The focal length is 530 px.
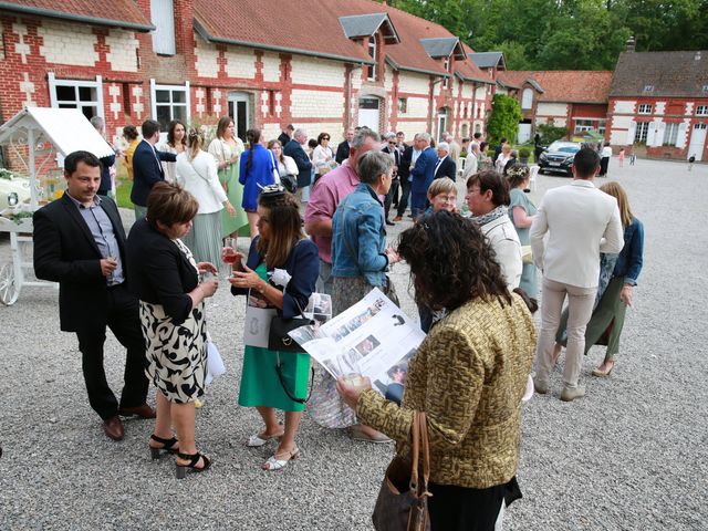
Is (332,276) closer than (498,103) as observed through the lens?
Yes

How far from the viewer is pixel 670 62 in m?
43.9

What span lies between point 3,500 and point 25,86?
10.7m

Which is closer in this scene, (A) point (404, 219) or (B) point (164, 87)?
(A) point (404, 219)

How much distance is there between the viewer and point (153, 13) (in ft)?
46.3

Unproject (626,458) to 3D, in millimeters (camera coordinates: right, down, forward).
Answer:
(1891, 1339, 3686)

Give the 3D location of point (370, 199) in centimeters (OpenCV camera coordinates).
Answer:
(10, -43, 346)

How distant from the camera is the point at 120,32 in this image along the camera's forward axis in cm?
1300

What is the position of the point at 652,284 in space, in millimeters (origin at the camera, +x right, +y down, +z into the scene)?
(4453, 289, 7938)

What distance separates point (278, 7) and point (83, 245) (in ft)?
64.5

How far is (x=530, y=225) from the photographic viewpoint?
489 cm

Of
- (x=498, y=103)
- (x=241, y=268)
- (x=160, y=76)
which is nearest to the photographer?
(x=241, y=268)

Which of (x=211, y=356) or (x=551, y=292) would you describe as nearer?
(x=211, y=356)

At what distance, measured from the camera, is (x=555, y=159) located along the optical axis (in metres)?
23.7

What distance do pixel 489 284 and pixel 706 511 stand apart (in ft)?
8.65

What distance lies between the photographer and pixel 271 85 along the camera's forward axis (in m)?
18.2

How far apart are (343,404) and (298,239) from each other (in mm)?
1399

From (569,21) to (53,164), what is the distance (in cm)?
5984

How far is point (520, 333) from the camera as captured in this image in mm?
1755

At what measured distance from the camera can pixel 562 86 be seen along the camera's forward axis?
48.4 m

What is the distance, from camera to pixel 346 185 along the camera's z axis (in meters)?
4.15

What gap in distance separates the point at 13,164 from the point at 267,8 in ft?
38.8

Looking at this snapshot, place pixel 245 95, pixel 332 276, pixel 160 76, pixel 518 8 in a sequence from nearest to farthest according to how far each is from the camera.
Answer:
pixel 332 276 < pixel 160 76 < pixel 245 95 < pixel 518 8
